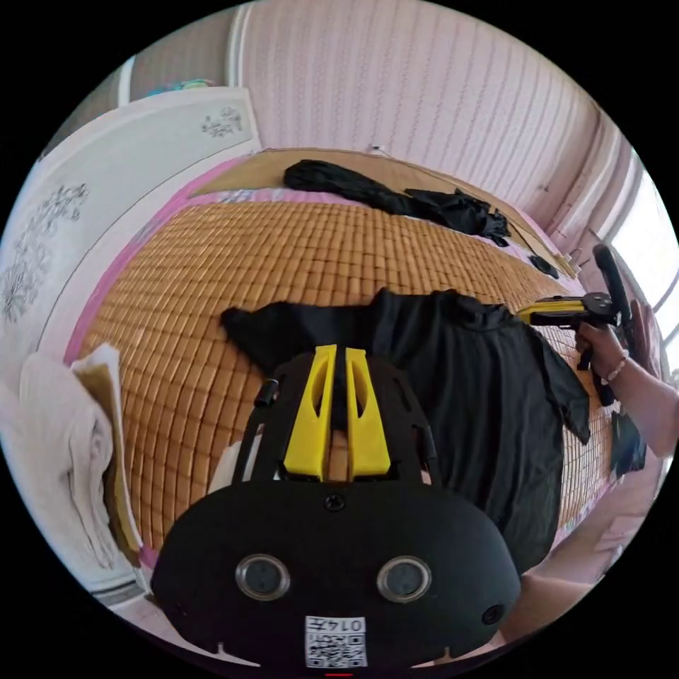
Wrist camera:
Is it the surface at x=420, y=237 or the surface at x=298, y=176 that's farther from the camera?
the surface at x=298, y=176

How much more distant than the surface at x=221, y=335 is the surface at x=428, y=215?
approx. 288 mm

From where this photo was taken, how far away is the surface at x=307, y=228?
approx. 487 mm

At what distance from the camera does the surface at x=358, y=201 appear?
approx. 609 mm

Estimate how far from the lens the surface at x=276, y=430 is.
approx. 70 mm

